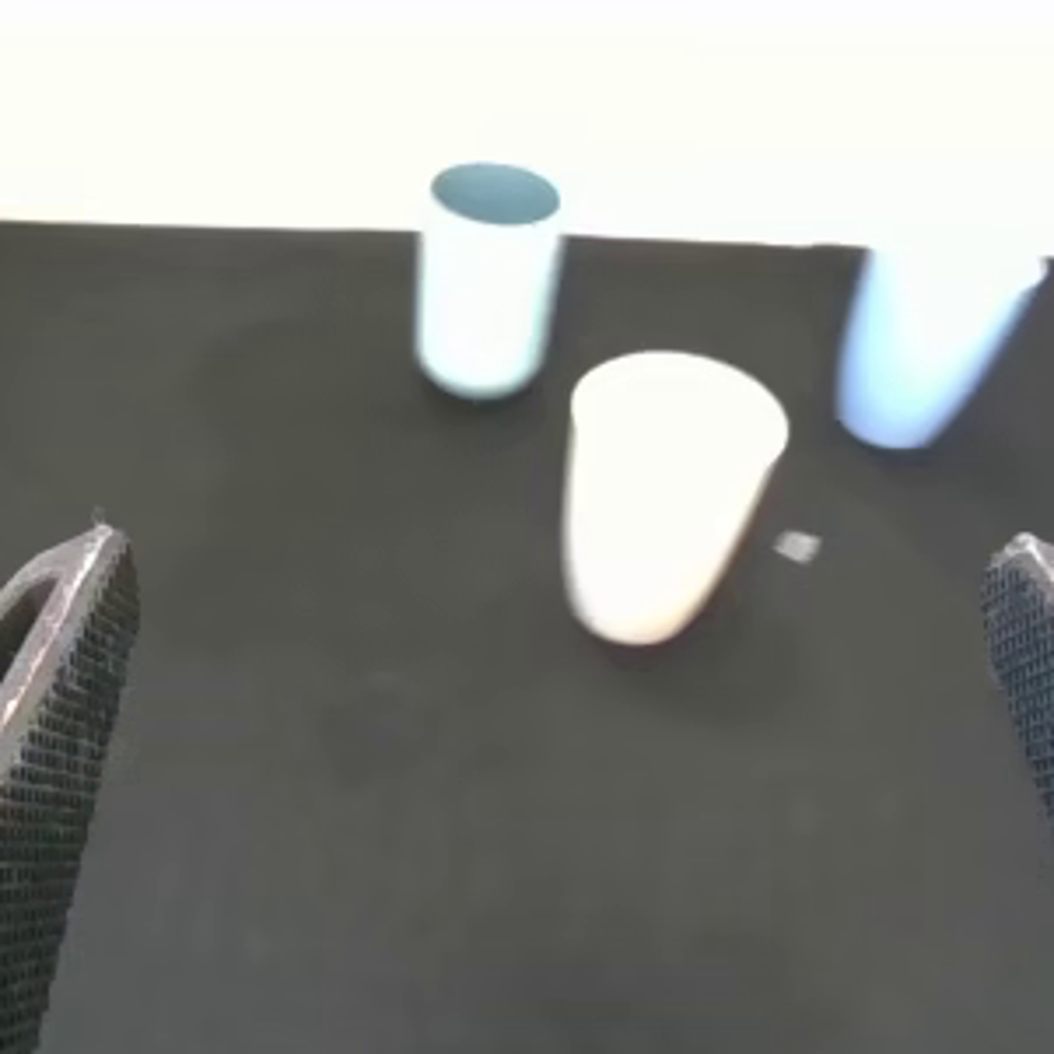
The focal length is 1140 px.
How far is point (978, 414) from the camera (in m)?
0.615
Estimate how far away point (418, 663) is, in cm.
46.8
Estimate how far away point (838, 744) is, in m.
0.453
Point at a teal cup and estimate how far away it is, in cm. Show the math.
Location: (491, 278)
Edges: (481, 398), (494, 164)
Span in the image = √((494 - 481)² + (398 - 164)²) = 234 px
Physical span ≈ 11.6 cm
Depth = focal length × physical span / span in the image = 1140 × 11.6 / 234 = 56.5 cm
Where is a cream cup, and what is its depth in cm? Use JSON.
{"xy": [670, 498], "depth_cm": 41.1}
